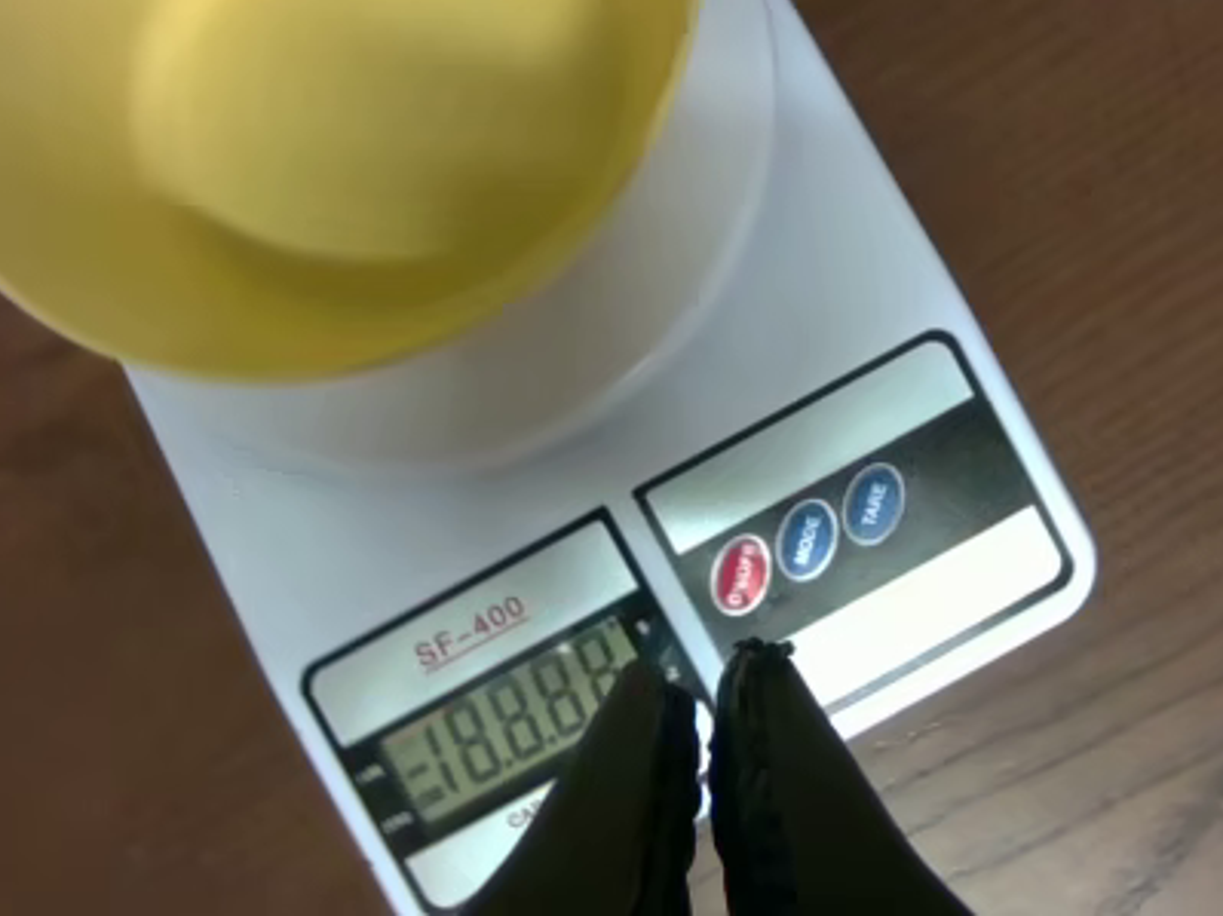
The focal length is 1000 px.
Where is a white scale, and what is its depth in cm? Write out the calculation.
Position in the image: (715, 454)
Edges: (241, 614), (924, 235)
Apparent size = √((924 − 241)² + (614 − 235)²) = 781 px
Real size ≈ 15.0 cm
Depth = focal length × real size / apparent size = 1000 × 15.0 / 781 = 19.2 cm
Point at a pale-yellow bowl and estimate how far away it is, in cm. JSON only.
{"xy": [280, 41], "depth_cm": 18.1}
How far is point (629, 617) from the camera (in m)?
0.190
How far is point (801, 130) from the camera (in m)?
0.194
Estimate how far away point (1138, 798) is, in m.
0.201
